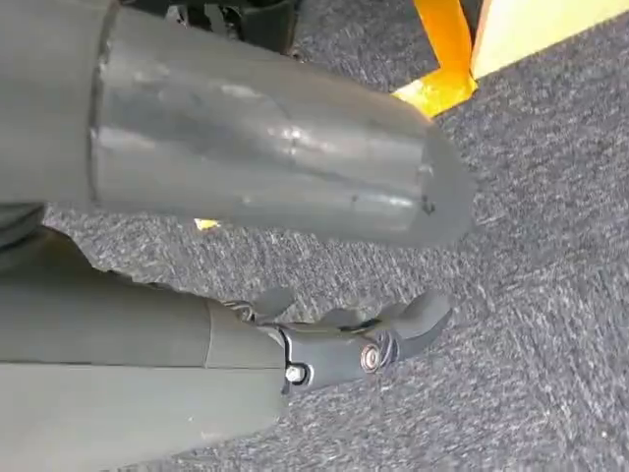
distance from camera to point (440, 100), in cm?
64.8 cm
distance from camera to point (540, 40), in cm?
57.2 cm
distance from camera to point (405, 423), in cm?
68.8 cm
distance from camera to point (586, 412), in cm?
61.2 cm
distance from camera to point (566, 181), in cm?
60.8 cm
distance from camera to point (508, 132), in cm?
62.6 cm
